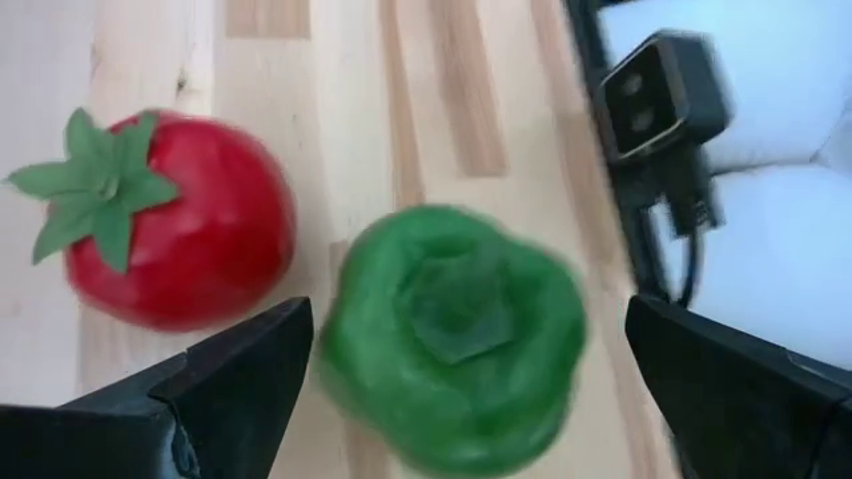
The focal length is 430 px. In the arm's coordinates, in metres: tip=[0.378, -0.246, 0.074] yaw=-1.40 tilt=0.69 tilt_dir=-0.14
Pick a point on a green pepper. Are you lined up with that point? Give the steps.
Green pepper: pixel (453, 331)
Spot straight below the gripper: (453, 326)
Error right in the image ≈ 0.000 m
Error up in the image ≈ -0.002 m
Image right, in the arm's axes = (cos(yaw), sin(yaw)) = (cos(-1.40), sin(-1.40)) = (0.170, -0.985)
Image up, in the arm's axes = (-sin(yaw), cos(yaw)) = (0.985, 0.170)
Move = error right * image right + error up * image up = 0.000 * (0.170, -0.985) + (-0.002) * (0.985, 0.170) = (-0.002, 0.000) m
Target = tip + move = (0.378, -0.246) + (-0.002, 0.000) = (0.376, -0.246) m
Length of the move = sqrt((-0.002)^2 + 0.000^2) = 0.002 m
Lined up (within 0.02 m)? 0.002 < 0.02, so yes
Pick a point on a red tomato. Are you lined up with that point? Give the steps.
Red tomato: pixel (168, 218)
Spot straight below the gripper: (453, 326)
Error right in the image ≈ -0.078 m
Error up in the image ≈ 0.025 m
Image right, in the arm's axes = (cos(yaw), sin(yaw)) = (cos(-1.40), sin(-1.40)) = (0.170, -0.985)
Image up, in the arm's axes = (-sin(yaw), cos(yaw)) = (0.985, 0.170)
Move = error right * image right + error up * image up = -0.078 * (0.170, -0.985) + 0.025 * (0.985, 0.170) = (0.011, 0.081) m
Target = tip + move = (0.378, -0.246) + (0.011, 0.081) = (0.389, -0.165) m
Length of the move = sqrt(0.011^2 + 0.081^2) = 0.082 m
Lined up (within 0.02 m)? 0.082 >= 0.02, so no
